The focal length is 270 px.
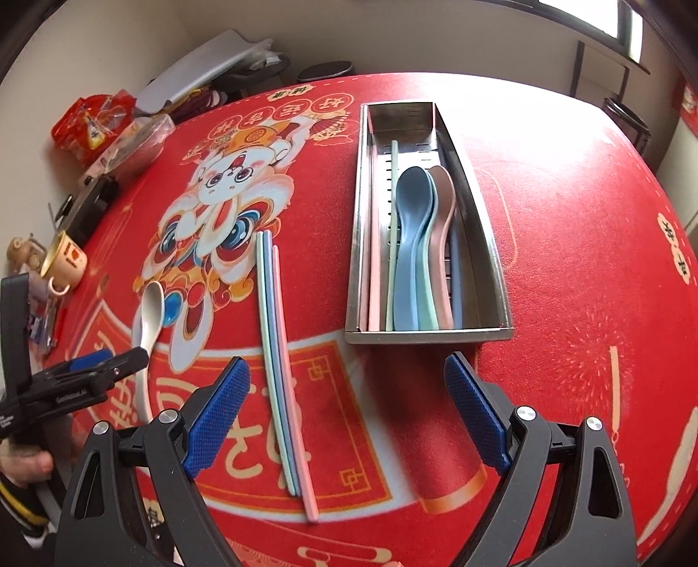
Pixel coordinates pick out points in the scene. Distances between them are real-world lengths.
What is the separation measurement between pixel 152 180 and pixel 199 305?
1.211ft

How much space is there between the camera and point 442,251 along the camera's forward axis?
0.180 metres

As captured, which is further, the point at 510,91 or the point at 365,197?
the point at 510,91

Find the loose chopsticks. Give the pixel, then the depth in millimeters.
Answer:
[279, 349], 189 millimeters

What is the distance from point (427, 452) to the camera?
14.2 centimetres

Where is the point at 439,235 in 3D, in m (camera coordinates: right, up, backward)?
(0.070, 0.040, -0.186)

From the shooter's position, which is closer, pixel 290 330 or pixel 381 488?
pixel 381 488

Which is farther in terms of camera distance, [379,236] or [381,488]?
[379,236]

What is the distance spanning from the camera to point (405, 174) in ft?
0.718

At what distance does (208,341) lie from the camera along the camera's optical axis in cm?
21.1

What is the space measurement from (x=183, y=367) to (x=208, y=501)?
121mm

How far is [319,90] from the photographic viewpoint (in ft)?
1.331

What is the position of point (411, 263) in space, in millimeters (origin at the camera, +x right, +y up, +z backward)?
(46, 18, -179)

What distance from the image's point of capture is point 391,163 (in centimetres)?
25.8

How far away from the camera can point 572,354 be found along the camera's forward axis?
143 mm

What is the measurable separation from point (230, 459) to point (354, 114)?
16.95 inches

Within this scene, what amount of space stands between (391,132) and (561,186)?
21.6 centimetres

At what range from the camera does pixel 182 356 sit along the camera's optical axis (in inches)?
8.25
